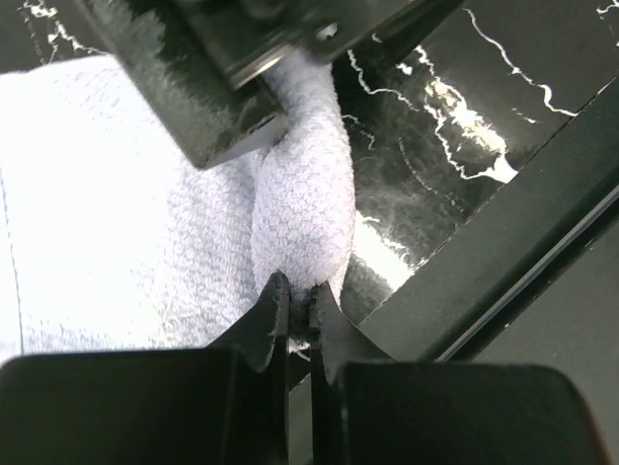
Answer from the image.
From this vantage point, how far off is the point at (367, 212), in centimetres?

Roughly 17.1 centimetres.

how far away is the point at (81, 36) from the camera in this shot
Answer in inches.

Roughly 6.8 inches.

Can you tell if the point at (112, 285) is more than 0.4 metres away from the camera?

No.

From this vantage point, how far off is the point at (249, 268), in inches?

Roughly 6.3 inches.

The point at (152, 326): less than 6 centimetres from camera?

No.

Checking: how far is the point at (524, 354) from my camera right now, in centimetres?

Roughly 16.8 centimetres.

